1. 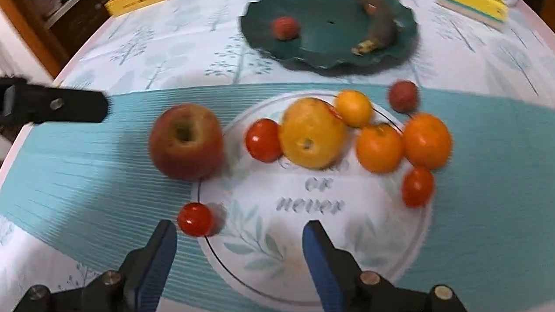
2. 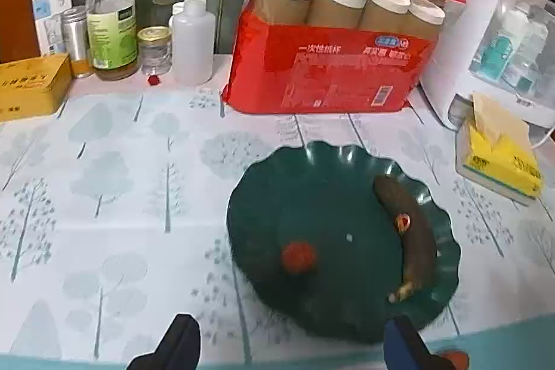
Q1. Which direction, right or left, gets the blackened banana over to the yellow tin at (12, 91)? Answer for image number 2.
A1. Left

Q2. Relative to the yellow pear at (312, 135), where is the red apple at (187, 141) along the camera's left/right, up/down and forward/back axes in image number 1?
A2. Left: 92 mm, down: 4 mm and forward: 19 mm

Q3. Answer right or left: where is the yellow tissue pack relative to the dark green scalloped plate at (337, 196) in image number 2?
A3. Right

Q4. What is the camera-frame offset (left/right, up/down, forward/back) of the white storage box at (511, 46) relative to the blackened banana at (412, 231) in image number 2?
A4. Right: 256 mm, up: 316 mm and forward: 126 mm

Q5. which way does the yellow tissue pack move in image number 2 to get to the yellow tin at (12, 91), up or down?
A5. Up

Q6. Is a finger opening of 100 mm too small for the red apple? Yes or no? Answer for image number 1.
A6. No

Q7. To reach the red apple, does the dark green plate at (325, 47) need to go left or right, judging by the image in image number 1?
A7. Left

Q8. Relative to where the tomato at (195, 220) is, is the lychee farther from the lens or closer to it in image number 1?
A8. Farther

